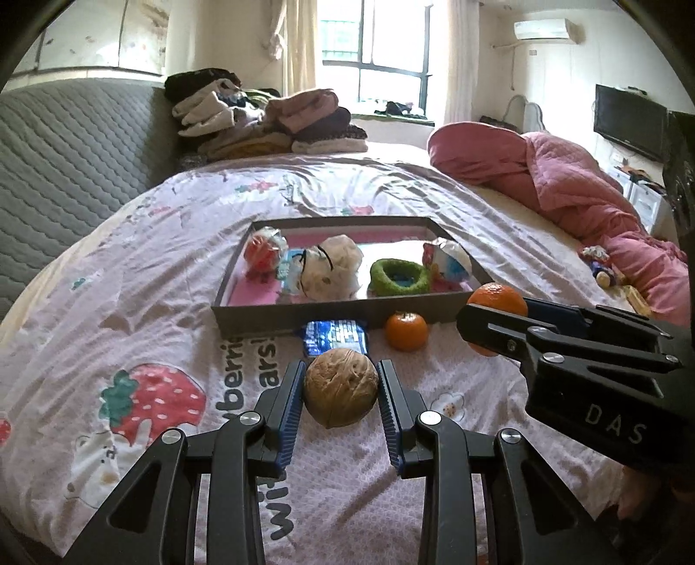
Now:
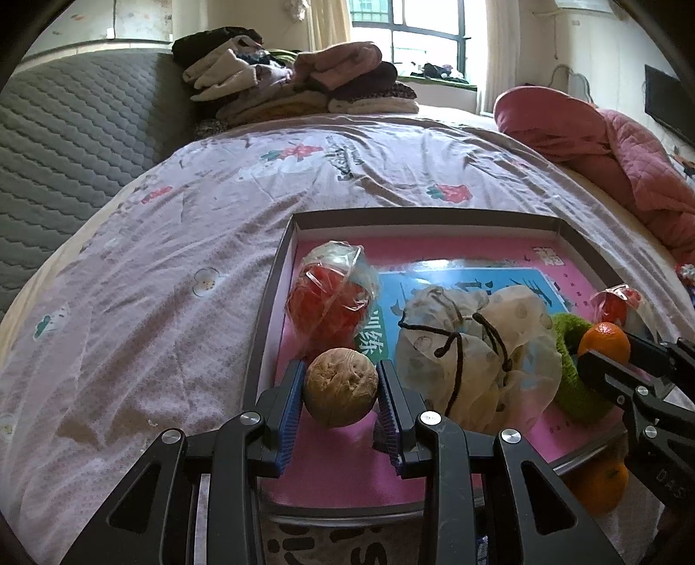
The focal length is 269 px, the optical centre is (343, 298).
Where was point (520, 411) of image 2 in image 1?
[341, 286]
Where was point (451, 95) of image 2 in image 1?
[410, 131]
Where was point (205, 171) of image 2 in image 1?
[194, 197]
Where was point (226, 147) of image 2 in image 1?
[208, 180]
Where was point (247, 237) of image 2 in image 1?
[225, 236]
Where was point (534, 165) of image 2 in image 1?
[444, 187]
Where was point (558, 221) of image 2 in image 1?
[424, 219]
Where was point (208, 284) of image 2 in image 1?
[203, 256]
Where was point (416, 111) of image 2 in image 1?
[365, 149]
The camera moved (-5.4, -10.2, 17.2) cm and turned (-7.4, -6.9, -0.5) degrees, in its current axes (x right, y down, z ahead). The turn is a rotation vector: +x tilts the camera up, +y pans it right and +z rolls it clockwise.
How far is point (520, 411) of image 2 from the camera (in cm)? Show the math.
Same point in image 1: (341, 286)
Lens distortion: too large to triangulate
Estimated depth ≈ 10.0 cm
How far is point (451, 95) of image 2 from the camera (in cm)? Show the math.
Same point in image 1: (410, 131)
Lens distortion: too large to triangulate
Estimated depth ≈ 199.7 cm
